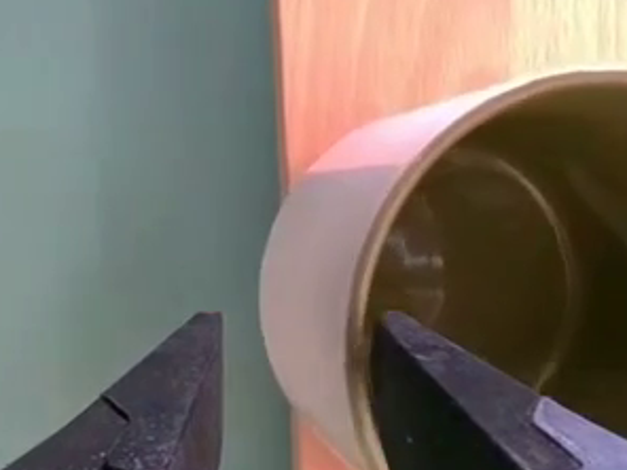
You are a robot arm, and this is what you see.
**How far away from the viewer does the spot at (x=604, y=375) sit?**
Approximately 17.0 centimeters

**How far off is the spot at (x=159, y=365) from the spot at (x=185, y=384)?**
Approximately 0.7 centimeters

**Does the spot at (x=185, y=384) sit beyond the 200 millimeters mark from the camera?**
Nope

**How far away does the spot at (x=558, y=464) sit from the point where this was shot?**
Approximately 6.5 centimeters

